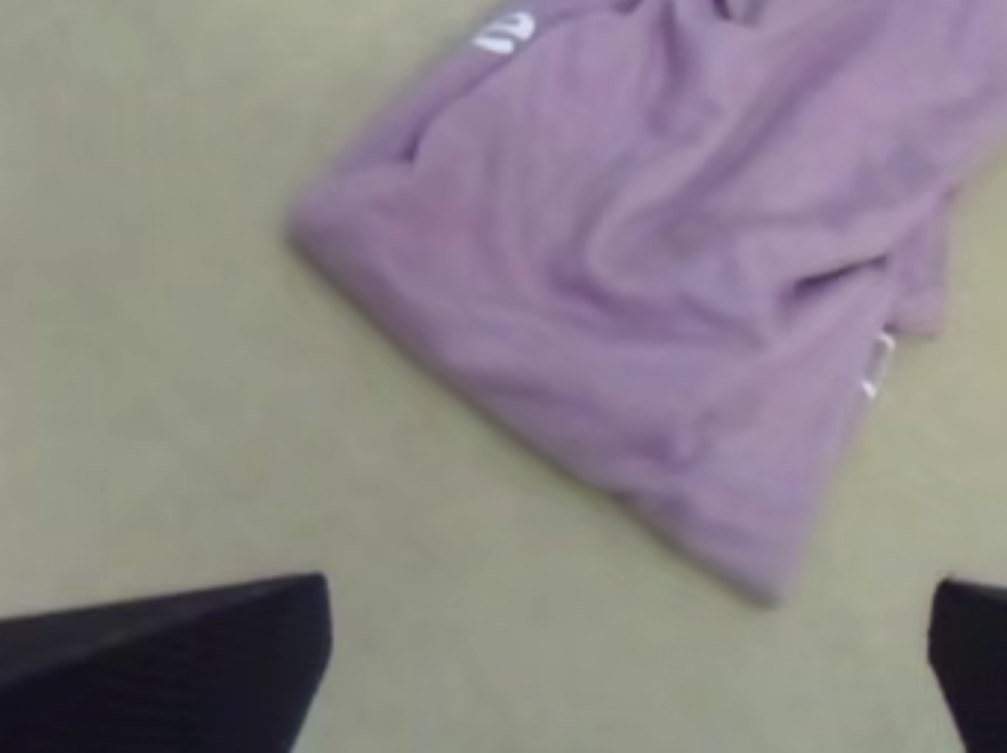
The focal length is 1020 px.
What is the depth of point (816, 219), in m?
0.33
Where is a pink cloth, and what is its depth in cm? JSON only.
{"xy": [624, 219], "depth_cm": 30.4}
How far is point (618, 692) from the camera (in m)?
0.26
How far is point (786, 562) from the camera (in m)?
0.29
